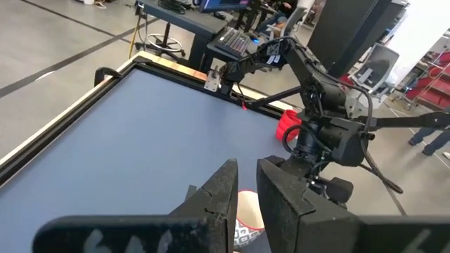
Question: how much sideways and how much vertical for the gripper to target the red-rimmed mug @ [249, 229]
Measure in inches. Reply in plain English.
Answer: Move the gripper 1.1 in to the right and 9.9 in down.

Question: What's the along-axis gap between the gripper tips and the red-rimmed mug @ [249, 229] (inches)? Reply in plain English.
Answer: About 8.8 in along the axis.

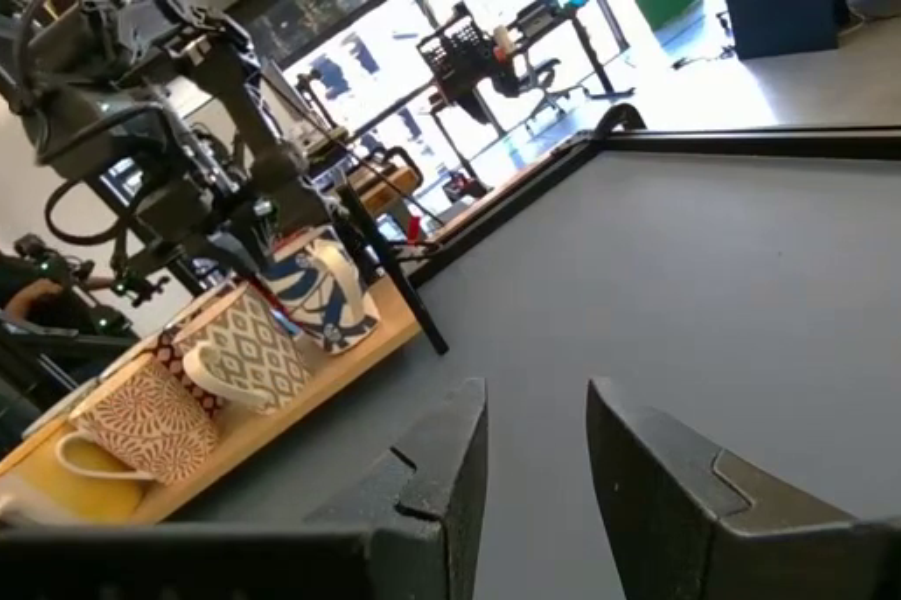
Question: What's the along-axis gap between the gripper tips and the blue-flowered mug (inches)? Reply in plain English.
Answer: About 15.7 in along the axis.

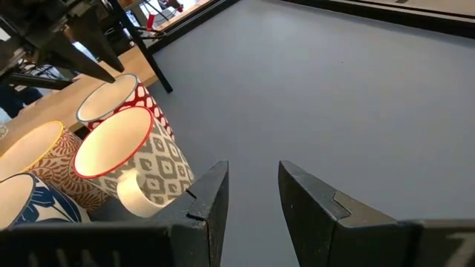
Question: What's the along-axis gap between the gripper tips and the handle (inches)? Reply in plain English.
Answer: About 2.3 in along the axis.

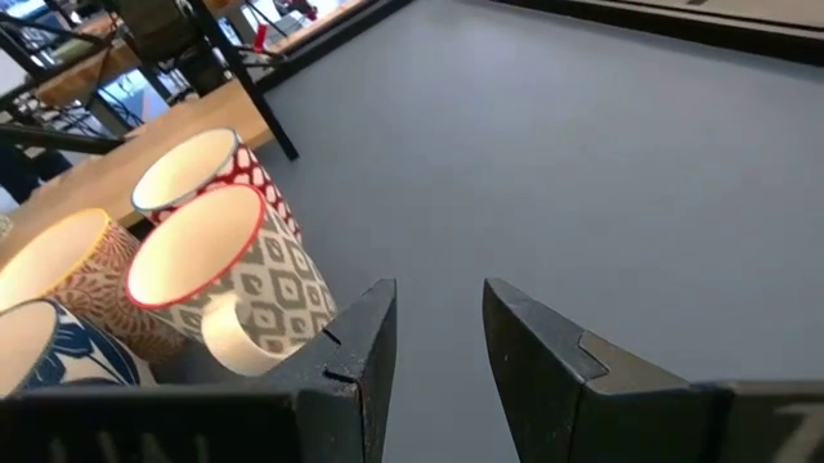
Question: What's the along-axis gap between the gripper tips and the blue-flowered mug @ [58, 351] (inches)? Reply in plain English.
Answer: About 3.4 in along the axis.

